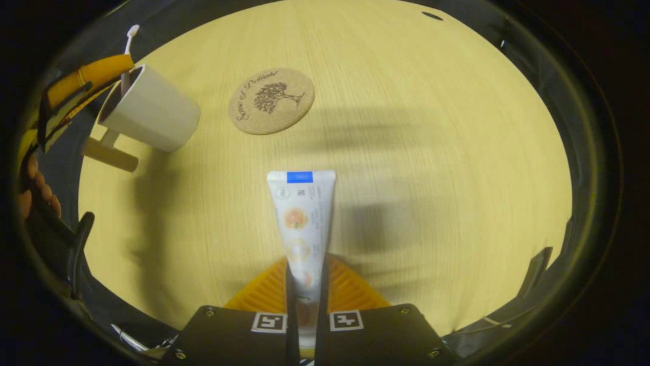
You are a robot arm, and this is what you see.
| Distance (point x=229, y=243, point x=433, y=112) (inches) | 9.4 |
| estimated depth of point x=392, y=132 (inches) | 6.2 |
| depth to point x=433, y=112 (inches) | 6.3 |
